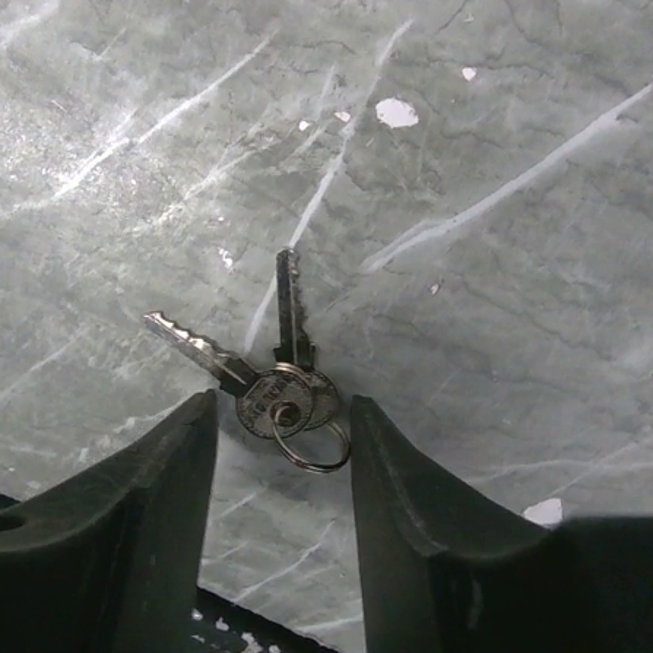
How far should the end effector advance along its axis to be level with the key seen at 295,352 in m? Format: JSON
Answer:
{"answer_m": 0.008}
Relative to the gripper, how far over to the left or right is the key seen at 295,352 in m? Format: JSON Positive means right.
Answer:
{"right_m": 0.004}
